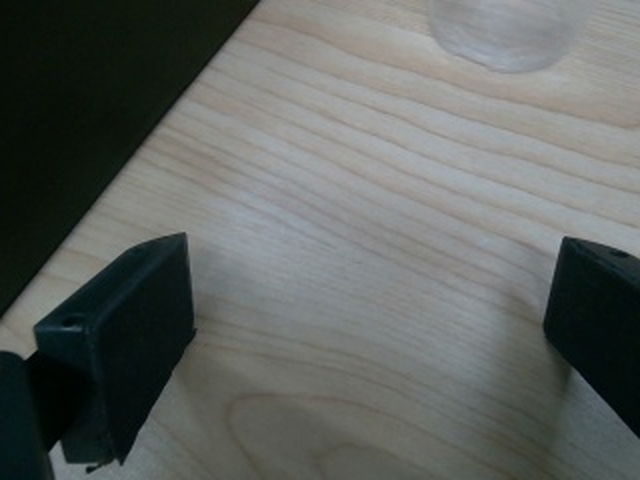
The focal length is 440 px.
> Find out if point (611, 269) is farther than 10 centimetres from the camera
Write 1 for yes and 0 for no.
0
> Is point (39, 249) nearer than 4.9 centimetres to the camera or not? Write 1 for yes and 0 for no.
0
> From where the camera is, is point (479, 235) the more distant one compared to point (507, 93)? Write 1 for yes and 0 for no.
0
